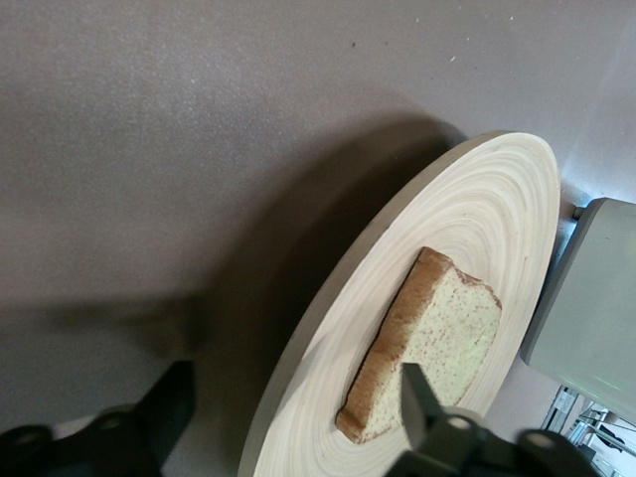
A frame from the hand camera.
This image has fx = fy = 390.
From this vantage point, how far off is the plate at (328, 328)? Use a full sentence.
The camera is separated from the plate at (328, 328) by 14.5 centimetres.

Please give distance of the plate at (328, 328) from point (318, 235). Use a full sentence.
The segment joining the plate at (328, 328) and point (318, 235) has a length of 4.8 centimetres.

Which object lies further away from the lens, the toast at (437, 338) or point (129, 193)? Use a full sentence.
Between the toast at (437, 338) and point (129, 193), the greater distance from the camera belongs to the toast at (437, 338).

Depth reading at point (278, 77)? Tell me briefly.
The depth of point (278, 77) is 13.5 centimetres.

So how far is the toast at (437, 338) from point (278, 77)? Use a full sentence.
The distance of the toast at (437, 338) from point (278, 77) is about 15.6 centimetres.

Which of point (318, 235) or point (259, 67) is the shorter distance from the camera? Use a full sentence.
Between point (259, 67) and point (318, 235), the nearer to the camera turns out to be point (259, 67).

